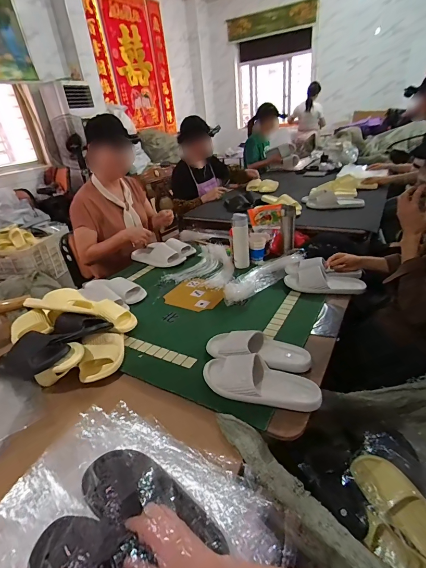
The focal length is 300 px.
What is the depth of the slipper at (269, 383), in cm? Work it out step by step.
Opposite edges: (203, 370), (321, 391)
True span across the line of sight ≈ 27.4 cm
Apparent span = √((321 − 203)² + (391 − 370)²) = 120 px
Depth = focal length × true span / apparent span = 300 × 27.4 / 120 = 68.5 cm
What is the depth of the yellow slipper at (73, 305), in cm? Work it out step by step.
Opposite edges: (27, 298), (135, 327)
True span across the line of sight ≈ 33.5 cm
Apparent span = √((135 − 27)² + (327 − 298)²) = 112 px
Depth = focal length × true span / apparent span = 300 × 33.5 / 112 = 89.7 cm
